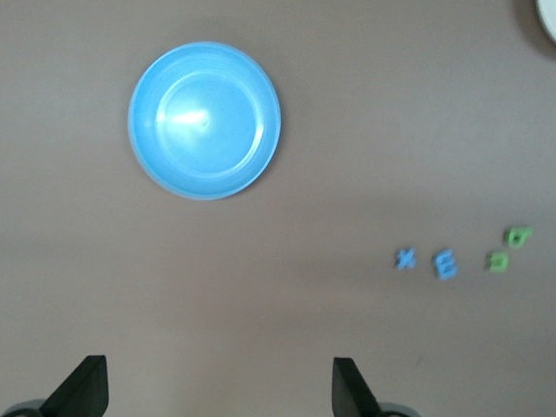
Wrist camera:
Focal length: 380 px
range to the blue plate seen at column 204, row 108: 518 millimeters.
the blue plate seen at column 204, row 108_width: 202 millimeters.
